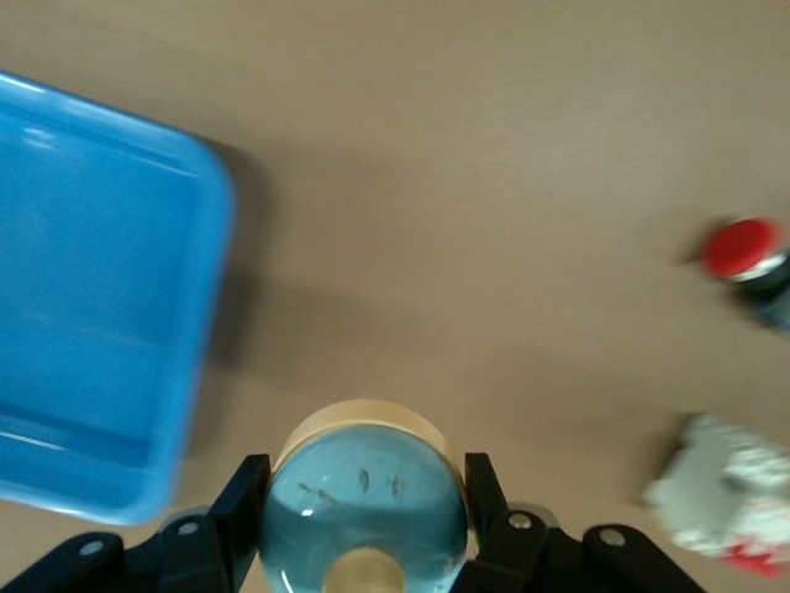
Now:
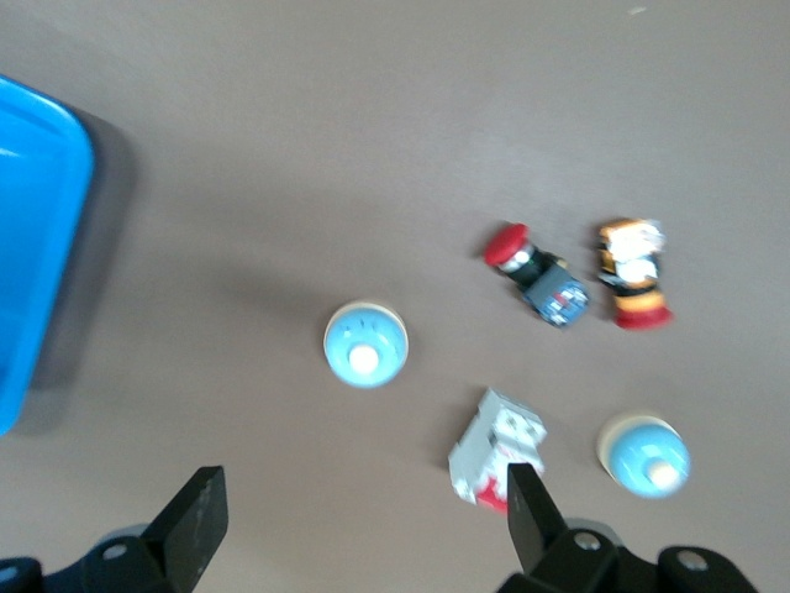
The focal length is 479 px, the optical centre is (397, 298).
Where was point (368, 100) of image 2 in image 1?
[552, 83]
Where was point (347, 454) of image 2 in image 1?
[527, 498]
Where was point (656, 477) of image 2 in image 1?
out of view
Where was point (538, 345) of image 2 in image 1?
[759, 360]
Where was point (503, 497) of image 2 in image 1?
[756, 557]
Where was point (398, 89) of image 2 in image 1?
[590, 65]
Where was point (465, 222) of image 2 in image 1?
[674, 224]
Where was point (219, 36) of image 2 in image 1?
[362, 23]
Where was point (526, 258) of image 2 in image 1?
[772, 265]
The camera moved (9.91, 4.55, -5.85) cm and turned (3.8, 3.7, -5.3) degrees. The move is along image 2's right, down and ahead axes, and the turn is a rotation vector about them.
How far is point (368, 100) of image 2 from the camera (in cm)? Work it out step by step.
Match in image 1: (552, 83)
Lens distortion: small
Corrected for the turn = (552, 83) rotated by (-3.8, -3.7, 5.3) degrees = (532, 137)
Shift in x = 532 − 368 = 164 px
Pixels from centre = 532 − 397 = 135 px
Depth = (focal length × move right − pixels from centre × move ahead) ÷ shift = (479 × 9.91 − 135 × (-5.85)) ÷ 164 = (4746.89 − (-789.75)) ÷ 164 = 5536.64 ÷ 164 = 33.8 cm
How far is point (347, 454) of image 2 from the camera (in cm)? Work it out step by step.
Match in image 1: (527, 498)
Lens distortion: small
Corrected for the turn = (527, 498) rotated by (-3.8, -3.7, 5.3) degrees = (477, 543)
Shift in x = 477 − 347 = 130 px
Pixels from centre = 477 − 397 = 80 px
Depth = (focal length × move right − pixels from centre × move ahead) ÷ shift = (479 × 9.91 − 80 × (-5.85)) ÷ 130 = (4746.89 − (-468)) ÷ 130 = 5214.89 ÷ 130 = 40.1 cm
